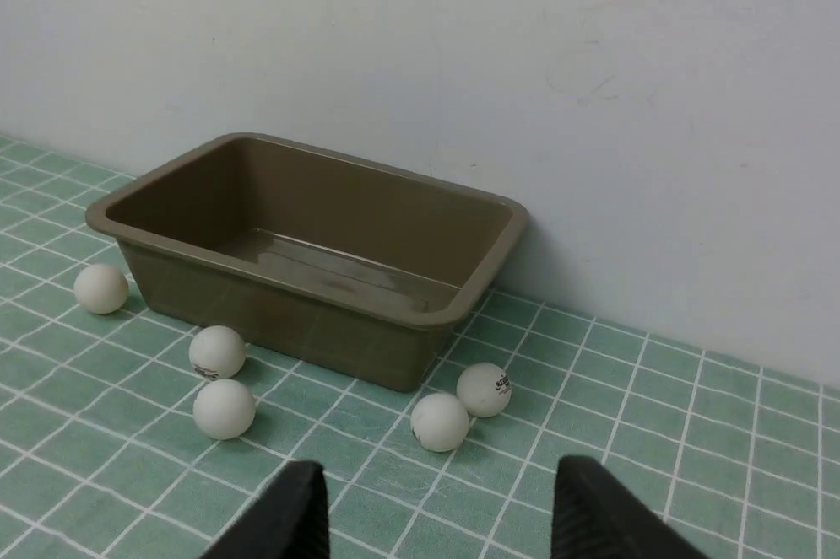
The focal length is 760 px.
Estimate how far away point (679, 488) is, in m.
0.53
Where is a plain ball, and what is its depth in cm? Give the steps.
Position in the image: (100, 287)
Opposite edges: (101, 264), (101, 314)
Span in pixels = 314 - 264 = 50 px
Actual span ≈ 4.0 cm
Depth = focal length × actual span / span in pixels = 760 × 4.0 / 50 = 60.8 cm
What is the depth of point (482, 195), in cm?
67.6
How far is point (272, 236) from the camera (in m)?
0.75
